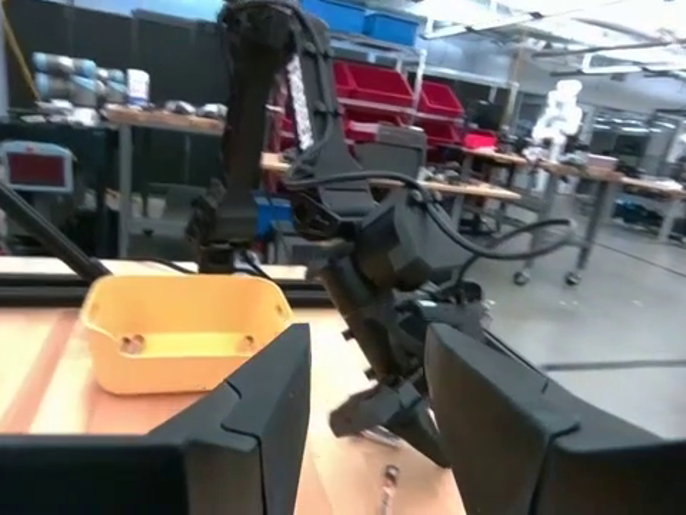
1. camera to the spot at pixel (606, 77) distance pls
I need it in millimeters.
around 5229 millimeters
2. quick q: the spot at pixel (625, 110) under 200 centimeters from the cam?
no
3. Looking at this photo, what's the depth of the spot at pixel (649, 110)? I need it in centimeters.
around 526.6 centimeters
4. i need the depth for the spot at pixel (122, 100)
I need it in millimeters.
around 2499 millimeters
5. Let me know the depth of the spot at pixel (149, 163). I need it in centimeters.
around 306.8 centimeters
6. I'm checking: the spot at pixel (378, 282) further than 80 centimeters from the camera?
no
